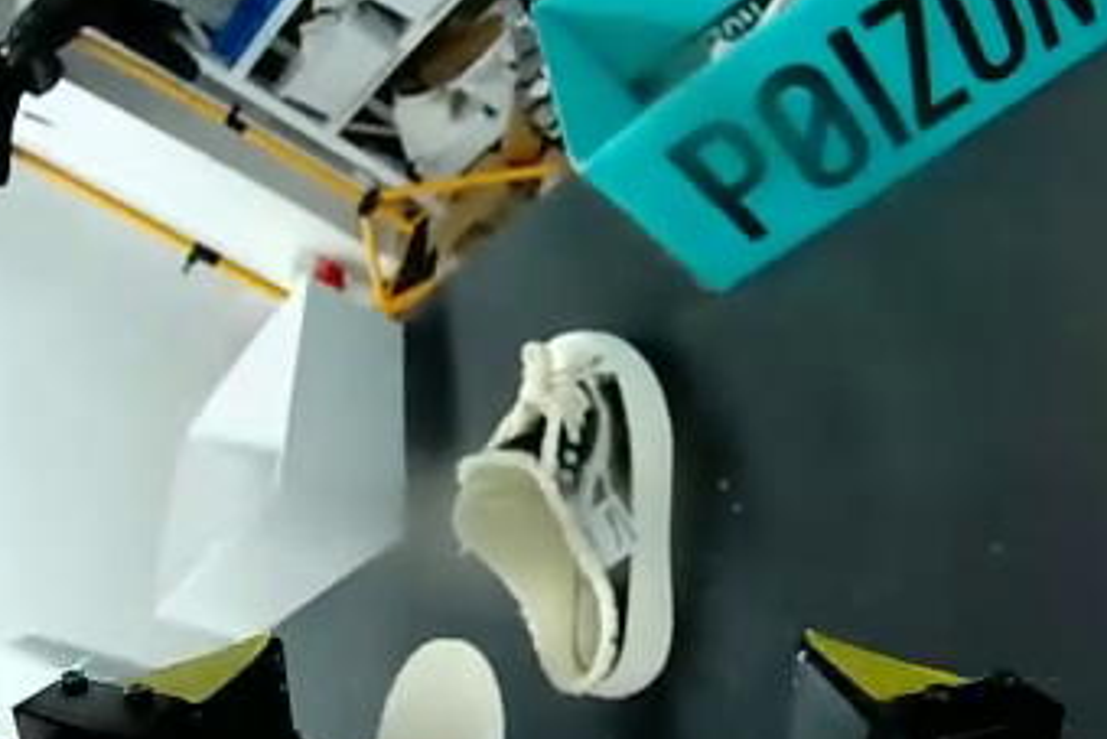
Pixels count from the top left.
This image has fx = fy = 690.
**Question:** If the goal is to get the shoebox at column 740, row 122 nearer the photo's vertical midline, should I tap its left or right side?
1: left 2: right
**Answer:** 2

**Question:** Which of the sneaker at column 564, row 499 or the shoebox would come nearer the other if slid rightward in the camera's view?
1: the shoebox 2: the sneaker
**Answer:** 2

